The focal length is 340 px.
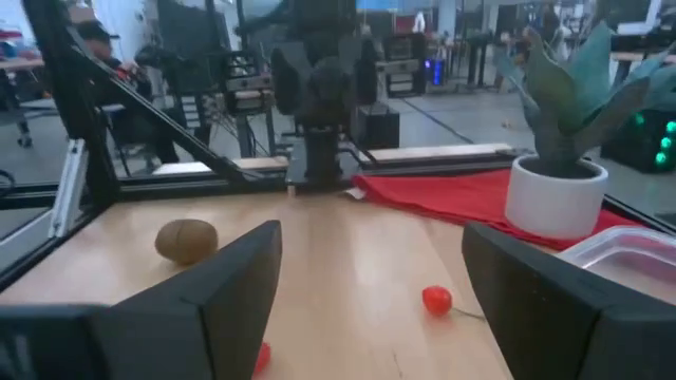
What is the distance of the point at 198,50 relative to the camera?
1.994 meters

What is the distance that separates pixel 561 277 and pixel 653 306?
0.046 ft

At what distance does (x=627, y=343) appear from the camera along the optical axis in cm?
5.3

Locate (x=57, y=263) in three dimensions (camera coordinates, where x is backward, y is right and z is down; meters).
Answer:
(-0.404, -0.333, 0.091)

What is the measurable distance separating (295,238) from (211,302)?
373 mm

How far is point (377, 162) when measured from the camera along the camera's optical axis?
1.988 ft

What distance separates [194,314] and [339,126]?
0.487m

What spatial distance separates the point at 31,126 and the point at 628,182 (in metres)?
5.840

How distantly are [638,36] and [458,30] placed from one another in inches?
65.89

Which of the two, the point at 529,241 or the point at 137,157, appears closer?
the point at 529,241

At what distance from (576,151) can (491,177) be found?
0.169 m

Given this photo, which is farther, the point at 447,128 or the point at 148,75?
the point at 447,128

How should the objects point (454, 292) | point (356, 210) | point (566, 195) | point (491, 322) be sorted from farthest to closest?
point (356, 210) → point (566, 195) → point (454, 292) → point (491, 322)

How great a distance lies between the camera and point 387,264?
1.219 ft

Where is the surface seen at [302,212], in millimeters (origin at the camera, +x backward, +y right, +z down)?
(-497, -50, 37)

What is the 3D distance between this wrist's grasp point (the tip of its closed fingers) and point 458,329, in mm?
221

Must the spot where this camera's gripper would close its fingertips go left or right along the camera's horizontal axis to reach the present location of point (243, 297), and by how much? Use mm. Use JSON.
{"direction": "left", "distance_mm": 32}

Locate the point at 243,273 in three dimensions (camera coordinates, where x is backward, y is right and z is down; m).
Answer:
(-0.077, -0.021, 0.019)

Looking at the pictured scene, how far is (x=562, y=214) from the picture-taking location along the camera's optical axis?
380 mm

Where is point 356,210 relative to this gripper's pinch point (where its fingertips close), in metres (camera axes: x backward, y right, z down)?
(-0.382, 0.017, 0.015)

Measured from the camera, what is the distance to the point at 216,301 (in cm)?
6.5

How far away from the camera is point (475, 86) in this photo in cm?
421.3

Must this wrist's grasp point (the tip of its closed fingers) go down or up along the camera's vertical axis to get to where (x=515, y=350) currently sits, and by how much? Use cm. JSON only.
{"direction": "down", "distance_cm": 2.0}

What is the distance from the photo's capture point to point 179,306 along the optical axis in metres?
0.057

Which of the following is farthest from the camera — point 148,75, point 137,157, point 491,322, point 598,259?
point 137,157

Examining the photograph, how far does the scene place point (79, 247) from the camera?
1.437ft

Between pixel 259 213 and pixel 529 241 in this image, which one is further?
pixel 259 213
